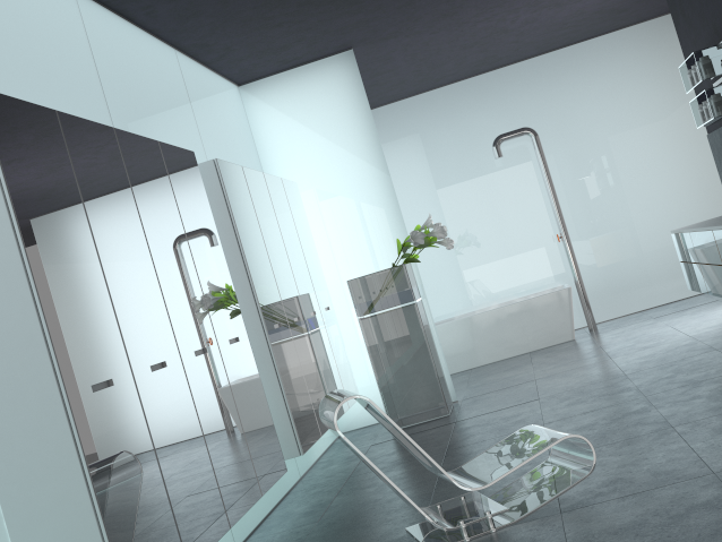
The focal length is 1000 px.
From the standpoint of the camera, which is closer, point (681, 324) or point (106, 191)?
point (106, 191)

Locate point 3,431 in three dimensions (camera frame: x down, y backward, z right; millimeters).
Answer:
(636, -4007, -1414)

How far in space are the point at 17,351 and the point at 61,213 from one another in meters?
0.70

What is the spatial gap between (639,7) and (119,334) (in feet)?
32.4

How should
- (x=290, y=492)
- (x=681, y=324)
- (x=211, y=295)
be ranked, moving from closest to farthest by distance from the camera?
(x=211, y=295)
(x=290, y=492)
(x=681, y=324)

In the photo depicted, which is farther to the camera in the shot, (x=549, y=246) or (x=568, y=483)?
(x=549, y=246)

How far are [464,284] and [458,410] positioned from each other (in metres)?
4.56

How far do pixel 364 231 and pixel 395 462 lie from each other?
10.2 feet

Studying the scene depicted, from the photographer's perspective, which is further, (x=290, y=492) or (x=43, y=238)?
(x=290, y=492)

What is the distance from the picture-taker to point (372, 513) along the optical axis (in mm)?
6339

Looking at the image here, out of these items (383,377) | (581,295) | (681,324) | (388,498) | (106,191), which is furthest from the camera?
(581,295)

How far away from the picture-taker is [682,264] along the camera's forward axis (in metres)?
8.89

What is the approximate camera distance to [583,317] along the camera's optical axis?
1377 cm

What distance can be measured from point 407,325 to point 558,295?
379 centimetres

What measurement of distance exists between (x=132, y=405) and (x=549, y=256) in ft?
32.8

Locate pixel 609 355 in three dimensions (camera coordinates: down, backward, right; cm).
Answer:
(87, -1024, 254)

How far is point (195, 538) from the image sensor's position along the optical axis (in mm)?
4804

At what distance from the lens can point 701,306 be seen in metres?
12.2

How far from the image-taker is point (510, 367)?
38.7 ft

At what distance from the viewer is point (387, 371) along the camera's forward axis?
9519 millimetres

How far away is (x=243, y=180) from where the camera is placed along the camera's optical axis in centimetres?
782

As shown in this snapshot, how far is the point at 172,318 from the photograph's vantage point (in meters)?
5.37

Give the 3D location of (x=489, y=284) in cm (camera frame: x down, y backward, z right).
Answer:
(19, -1395, 179)
